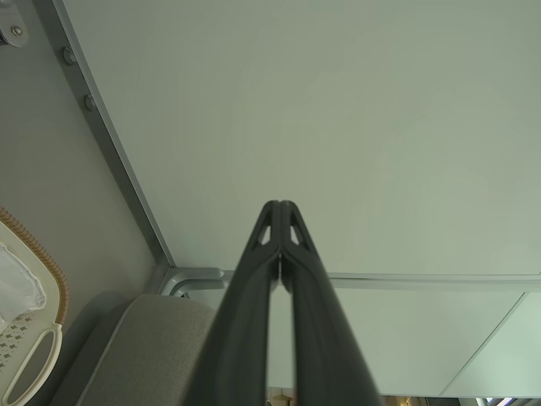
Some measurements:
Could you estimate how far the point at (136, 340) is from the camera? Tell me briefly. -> Measured from the camera, the point at (136, 340) is 56.0 centimetres away.
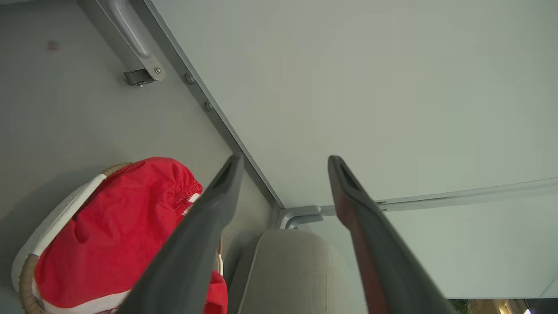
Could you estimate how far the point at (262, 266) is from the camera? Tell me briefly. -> Measured from the camera, the point at (262, 266) is 59.3 centimetres away.
